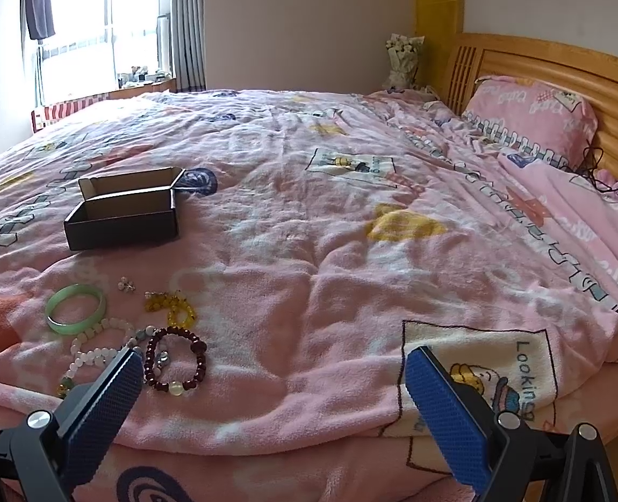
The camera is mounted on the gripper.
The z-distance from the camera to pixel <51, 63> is 210.2 centimetres.
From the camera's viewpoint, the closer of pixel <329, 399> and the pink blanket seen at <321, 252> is pixel <329, 399>.
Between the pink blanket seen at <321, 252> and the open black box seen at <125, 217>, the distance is 24.9 centimetres.
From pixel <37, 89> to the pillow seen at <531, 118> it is 378.8 centimetres.
